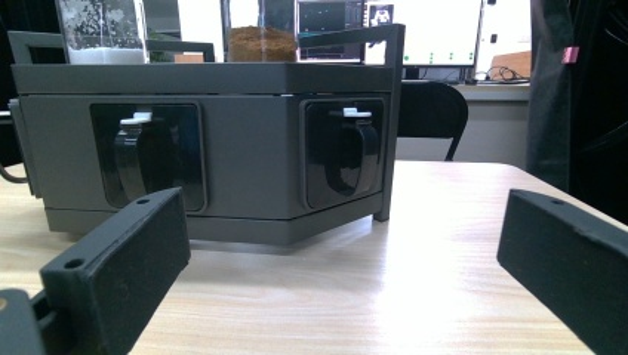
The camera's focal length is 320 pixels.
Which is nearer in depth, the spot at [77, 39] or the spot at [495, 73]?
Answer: the spot at [77, 39]
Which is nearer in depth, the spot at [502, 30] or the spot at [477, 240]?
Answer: the spot at [477, 240]
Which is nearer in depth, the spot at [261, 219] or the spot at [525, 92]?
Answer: the spot at [261, 219]
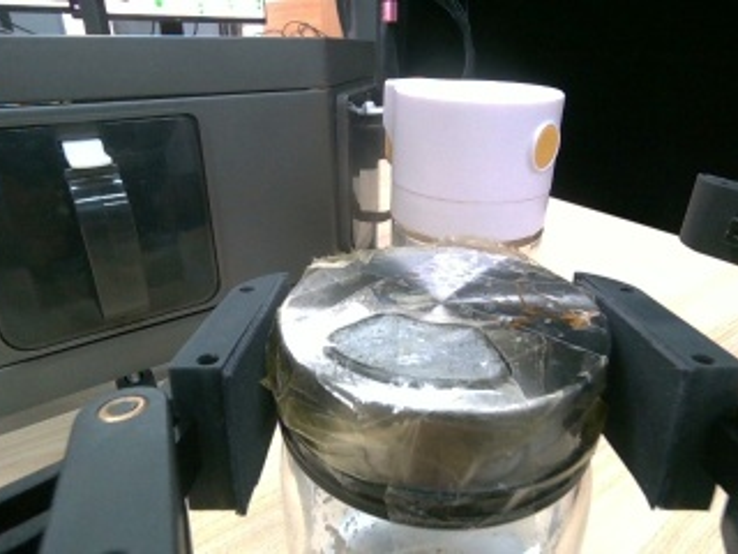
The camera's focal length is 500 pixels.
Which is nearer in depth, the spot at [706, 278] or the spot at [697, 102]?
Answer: the spot at [706, 278]
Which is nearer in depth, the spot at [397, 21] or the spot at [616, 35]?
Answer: the spot at [616, 35]
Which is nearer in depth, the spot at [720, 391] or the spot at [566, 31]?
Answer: the spot at [720, 391]
